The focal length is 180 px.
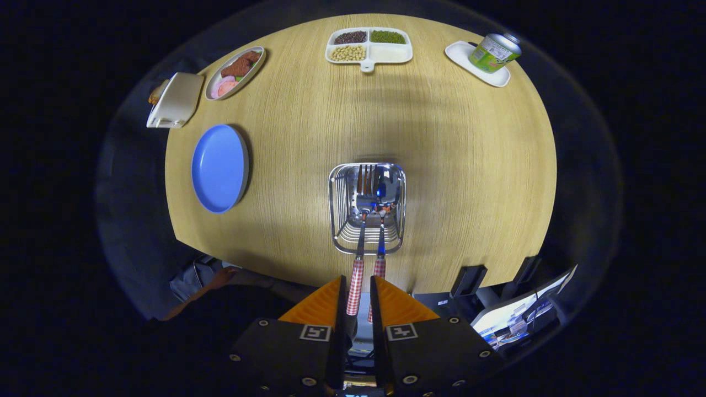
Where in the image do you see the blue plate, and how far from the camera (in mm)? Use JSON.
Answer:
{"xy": [219, 168], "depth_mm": 303}

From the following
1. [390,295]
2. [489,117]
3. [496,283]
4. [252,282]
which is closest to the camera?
[390,295]

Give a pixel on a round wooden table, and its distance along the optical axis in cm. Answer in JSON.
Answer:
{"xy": [452, 165], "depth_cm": 23.9}

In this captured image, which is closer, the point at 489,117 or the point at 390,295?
the point at 390,295

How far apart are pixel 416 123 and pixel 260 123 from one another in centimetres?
27.7

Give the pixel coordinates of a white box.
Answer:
[175, 99]

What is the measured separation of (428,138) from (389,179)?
95mm

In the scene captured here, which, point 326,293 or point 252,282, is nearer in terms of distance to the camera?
point 326,293

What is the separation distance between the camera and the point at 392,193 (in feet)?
0.800

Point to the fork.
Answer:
[356, 279]

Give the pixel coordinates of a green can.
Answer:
(493, 52)

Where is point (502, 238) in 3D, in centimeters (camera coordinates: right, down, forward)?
(26.6, 6.9, 24.8)

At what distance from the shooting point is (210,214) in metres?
0.355

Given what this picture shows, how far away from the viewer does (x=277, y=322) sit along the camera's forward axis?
65mm

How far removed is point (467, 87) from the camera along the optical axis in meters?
0.197

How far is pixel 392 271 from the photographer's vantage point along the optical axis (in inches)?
11.77

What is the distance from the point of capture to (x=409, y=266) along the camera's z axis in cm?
29.2

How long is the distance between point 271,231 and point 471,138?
15.94 inches

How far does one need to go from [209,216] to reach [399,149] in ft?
1.577

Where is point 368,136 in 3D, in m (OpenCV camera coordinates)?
(0.016, -0.118, 0.251)

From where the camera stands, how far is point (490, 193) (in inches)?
9.30

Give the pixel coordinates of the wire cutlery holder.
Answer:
(334,212)

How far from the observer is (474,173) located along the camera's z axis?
0.234 metres
